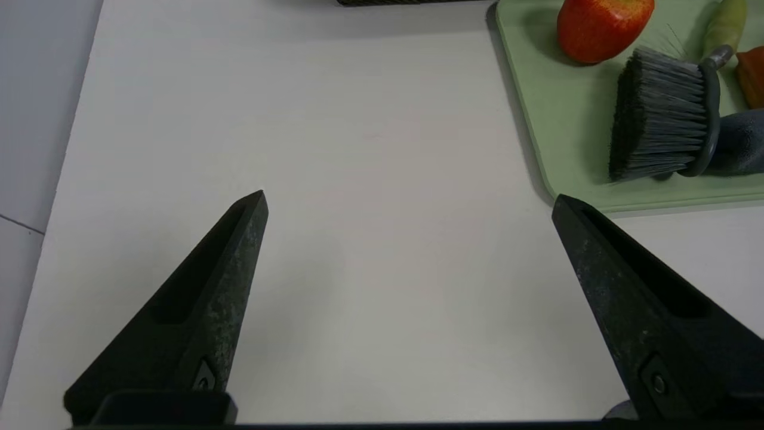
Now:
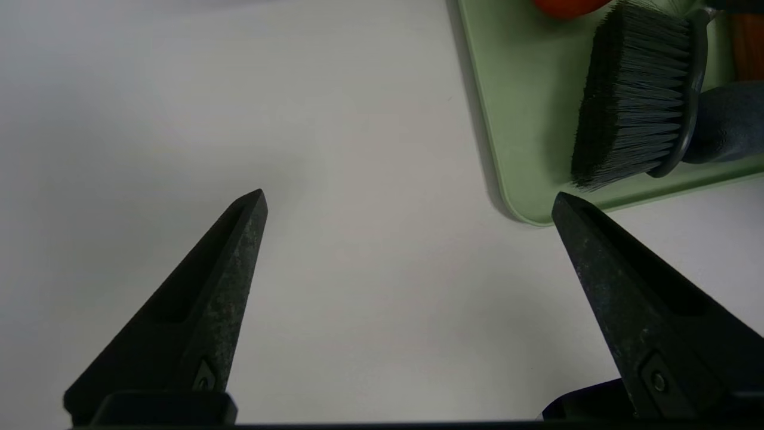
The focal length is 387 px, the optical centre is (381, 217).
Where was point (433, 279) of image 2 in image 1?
[478, 251]
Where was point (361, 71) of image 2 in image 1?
[425, 86]
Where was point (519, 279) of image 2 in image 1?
[564, 263]
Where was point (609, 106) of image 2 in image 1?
[636, 110]
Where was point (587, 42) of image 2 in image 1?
[613, 84]
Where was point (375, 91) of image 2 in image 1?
[435, 99]
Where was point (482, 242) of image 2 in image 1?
[526, 225]
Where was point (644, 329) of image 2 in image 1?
on the gripper
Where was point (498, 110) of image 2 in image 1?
[538, 122]
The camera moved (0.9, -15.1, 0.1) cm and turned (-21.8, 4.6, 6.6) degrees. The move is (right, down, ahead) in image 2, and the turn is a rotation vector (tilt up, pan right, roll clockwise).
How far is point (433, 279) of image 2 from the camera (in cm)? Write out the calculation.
Match in image 1: (478, 251)
Lens distortion: small
Corrected for the turn = (478, 251) rotated by (21.8, -4.6, -6.6) degrees = (443, 91)
Shift in y = 91 − 279 = -188 px
Pixels from centre = 91 − 217 = -126 px
Depth = (focal length × move down − pixels from centre × move ahead) ÷ shift = (387 × (-15.1) − (-126) × 0.1) ÷ (-188) = (-5843.7 − (-12.6)) ÷ (-188) = -5831.1 ÷ (-188) = 31.0 cm
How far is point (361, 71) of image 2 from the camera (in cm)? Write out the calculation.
Match in image 1: (425, 86)
Lens distortion: small
Corrected for the turn = (425, 86) rotated by (21.8, -4.6, -6.6) degrees = (371, -116)
Shift in y = -116 − 71 = -187 px
Pixels from centre = -116 − 217 = -333 px
Depth = (focal length × move down − pixels from centre × move ahead) ÷ shift = (387 × (-15.1) − (-333) × 0.1) ÷ (-187) = (-5843.7 − (-33.3)) ÷ (-187) = -5810.4 ÷ (-187) = 31.1 cm
